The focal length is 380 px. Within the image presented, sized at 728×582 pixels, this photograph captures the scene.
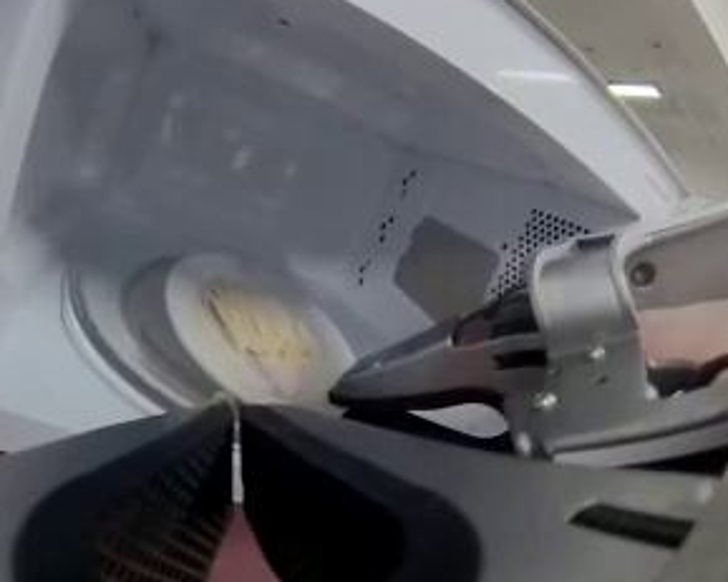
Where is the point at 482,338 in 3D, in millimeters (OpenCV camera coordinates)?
(48, 20, 163)

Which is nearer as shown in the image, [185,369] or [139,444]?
[139,444]

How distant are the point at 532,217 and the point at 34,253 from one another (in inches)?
12.54

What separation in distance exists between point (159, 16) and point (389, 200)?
290mm

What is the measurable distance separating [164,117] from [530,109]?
0.960 ft

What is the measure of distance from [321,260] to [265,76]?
205 mm

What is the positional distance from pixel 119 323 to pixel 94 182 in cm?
16.7

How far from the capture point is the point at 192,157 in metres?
0.312

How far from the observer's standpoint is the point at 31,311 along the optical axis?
0.455ft

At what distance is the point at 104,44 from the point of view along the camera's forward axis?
0.157 meters

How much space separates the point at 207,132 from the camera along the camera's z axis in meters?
0.307

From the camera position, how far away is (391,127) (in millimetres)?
347

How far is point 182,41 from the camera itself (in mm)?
249

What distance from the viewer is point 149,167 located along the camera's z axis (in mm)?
297

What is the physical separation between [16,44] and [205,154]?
27.3cm

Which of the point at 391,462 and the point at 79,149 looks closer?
the point at 391,462

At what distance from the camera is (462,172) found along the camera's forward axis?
1.082ft

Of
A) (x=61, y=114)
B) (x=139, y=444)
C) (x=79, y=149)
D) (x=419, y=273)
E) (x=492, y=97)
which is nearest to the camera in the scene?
(x=139, y=444)

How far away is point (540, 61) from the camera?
12.9cm

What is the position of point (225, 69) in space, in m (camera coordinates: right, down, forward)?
(-0.113, -0.198, 0.285)

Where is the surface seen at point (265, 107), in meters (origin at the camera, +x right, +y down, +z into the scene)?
(-0.084, -0.171, 0.320)

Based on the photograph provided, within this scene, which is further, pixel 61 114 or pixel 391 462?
pixel 61 114

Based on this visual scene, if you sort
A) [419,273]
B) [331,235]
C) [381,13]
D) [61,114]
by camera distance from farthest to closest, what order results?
[331,235], [419,273], [61,114], [381,13]
